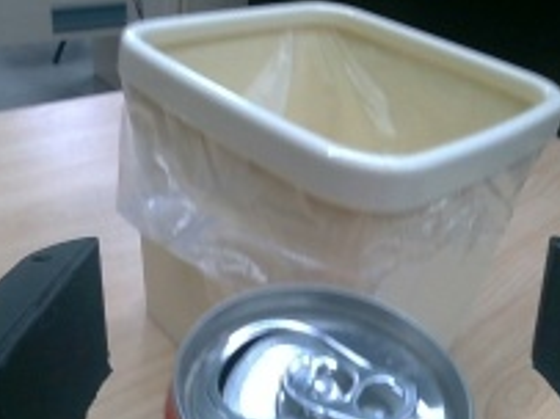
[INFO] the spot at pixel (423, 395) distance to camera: 11.1 centimeters.
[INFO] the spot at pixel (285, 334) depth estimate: 12.1 centimeters.
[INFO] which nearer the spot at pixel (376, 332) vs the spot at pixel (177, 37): The spot at pixel (376, 332).
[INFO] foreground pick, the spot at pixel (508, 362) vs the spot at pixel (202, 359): The spot at pixel (202, 359).
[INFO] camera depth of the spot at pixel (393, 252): 20.9 centimeters.
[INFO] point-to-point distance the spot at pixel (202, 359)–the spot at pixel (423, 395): 4.2 centimeters.
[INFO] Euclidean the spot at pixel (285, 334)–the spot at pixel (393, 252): 9.6 centimeters.
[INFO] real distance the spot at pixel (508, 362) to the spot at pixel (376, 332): 24.1 centimeters.
